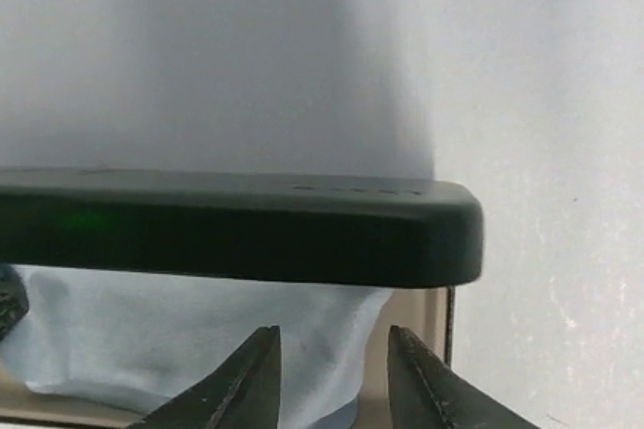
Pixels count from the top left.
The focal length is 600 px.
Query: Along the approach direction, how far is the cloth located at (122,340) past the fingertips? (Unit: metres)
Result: 0.026 m
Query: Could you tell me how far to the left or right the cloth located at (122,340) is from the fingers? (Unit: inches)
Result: Left 2.8 in
